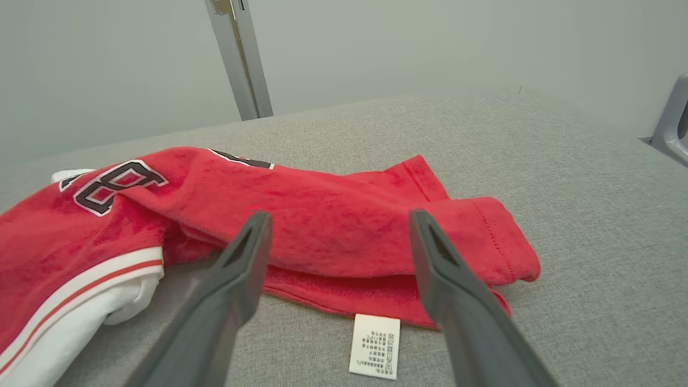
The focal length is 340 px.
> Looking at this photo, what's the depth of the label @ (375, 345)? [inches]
Approximately 7 in.
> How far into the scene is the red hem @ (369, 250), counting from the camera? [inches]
Its depth is about 8 in.
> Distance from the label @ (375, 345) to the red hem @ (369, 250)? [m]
Estimated: 0.05 m.
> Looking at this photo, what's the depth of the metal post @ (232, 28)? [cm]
68 cm.
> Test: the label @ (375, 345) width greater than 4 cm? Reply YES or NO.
NO.
